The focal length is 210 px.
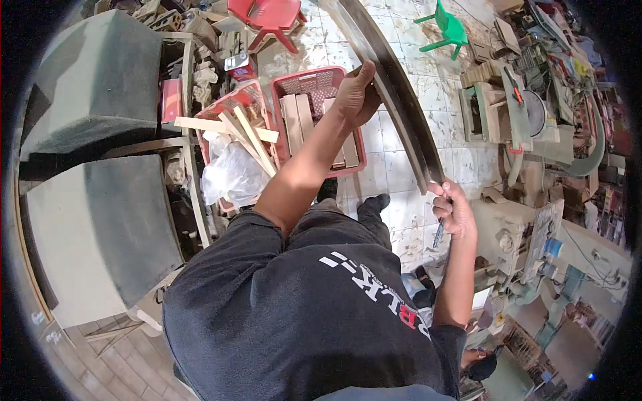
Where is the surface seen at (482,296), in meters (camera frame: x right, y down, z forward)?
(1.172, 0.681, 1.074)

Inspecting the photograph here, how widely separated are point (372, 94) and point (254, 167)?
551 mm

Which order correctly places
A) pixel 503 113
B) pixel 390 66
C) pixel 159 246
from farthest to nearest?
pixel 503 113, pixel 159 246, pixel 390 66

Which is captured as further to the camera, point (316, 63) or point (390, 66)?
point (316, 63)

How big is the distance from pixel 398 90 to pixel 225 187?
2.180ft

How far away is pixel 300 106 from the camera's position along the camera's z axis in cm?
109.7

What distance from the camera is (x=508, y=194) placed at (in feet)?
4.784

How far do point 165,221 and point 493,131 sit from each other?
1964mm

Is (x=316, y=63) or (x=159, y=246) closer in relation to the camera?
(x=159, y=246)

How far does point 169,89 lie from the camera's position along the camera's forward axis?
63.7 cm

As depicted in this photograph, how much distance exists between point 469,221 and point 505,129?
1351mm

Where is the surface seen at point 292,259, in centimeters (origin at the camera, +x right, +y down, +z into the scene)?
(-3.5, 6.3, 22.6)

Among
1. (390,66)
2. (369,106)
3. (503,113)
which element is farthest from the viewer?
(503,113)

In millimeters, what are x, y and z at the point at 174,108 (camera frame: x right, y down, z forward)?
(-654, -419, 653)

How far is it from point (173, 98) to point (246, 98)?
35.9cm

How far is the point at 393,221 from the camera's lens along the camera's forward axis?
1490 millimetres

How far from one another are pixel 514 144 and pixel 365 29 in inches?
45.62

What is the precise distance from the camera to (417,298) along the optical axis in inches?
50.85

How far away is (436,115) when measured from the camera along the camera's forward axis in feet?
4.354

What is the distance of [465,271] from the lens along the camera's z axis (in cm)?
35.5

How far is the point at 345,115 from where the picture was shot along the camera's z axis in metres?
0.334

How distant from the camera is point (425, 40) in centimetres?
119.7
